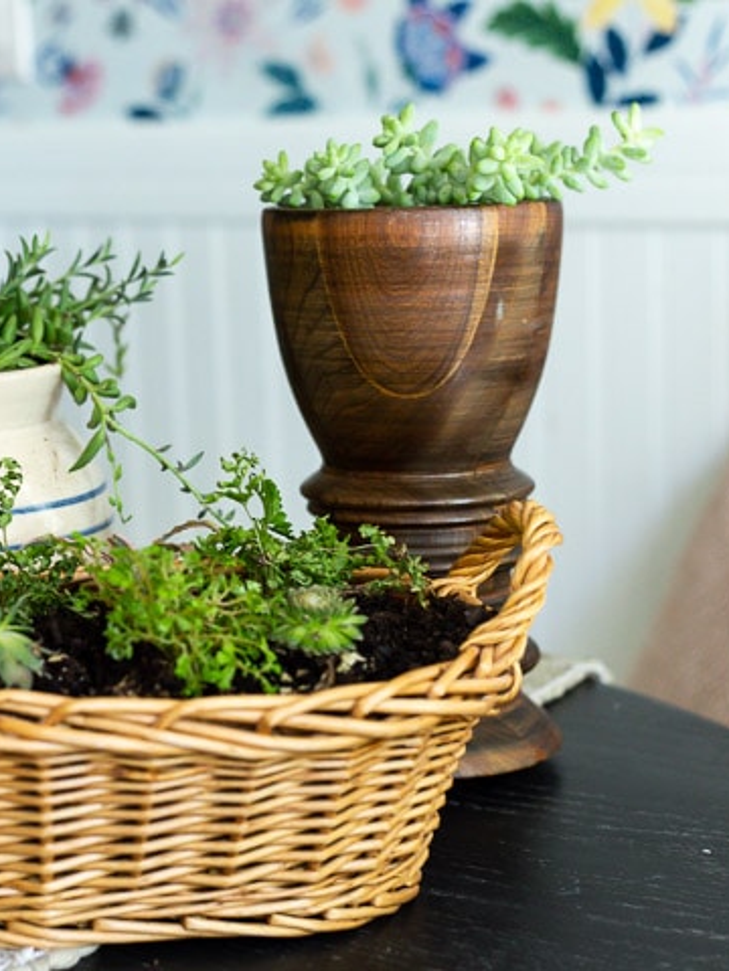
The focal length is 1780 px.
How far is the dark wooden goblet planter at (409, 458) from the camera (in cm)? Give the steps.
Edges: (442, 208), (460, 779)
True span ~ 28.2 cm
Span in pixels = sqrt((460 - 442)**2 + (779 - 208)**2) = 571 px
Distance from the camera = focal length * true span / span in pixels = 1780 * 28.2 / 571 = 87.9 cm
